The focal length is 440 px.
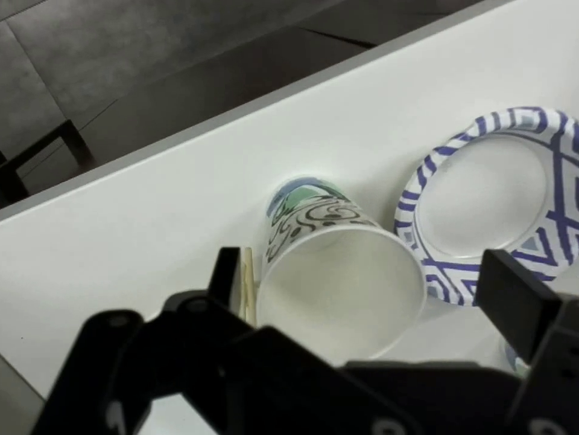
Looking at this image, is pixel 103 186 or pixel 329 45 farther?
pixel 329 45

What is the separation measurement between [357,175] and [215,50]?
913 millimetres

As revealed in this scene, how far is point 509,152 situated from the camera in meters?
0.324

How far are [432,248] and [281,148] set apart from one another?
142mm

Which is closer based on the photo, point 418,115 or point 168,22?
point 418,115

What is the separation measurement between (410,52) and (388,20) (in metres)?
0.211

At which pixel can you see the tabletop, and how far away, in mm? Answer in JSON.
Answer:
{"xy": [139, 248], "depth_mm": 321}

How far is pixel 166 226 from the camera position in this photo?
0.316 metres

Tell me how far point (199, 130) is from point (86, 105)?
97.9 cm

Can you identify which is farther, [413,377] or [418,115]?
[418,115]

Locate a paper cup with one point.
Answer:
(341, 290)

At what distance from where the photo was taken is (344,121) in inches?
11.86

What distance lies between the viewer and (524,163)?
12.98 inches

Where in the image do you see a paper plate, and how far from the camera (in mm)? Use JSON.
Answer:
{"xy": [483, 196], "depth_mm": 338}

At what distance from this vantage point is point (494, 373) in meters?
0.095

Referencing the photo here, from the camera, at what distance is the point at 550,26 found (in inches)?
11.52

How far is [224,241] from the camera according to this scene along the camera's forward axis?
1.075 feet

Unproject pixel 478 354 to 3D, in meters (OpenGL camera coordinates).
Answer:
(0.173, -0.125, -0.411)

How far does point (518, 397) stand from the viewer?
0.253 ft

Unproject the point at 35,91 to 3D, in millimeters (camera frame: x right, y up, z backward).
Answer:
(-646, 319, -1104)
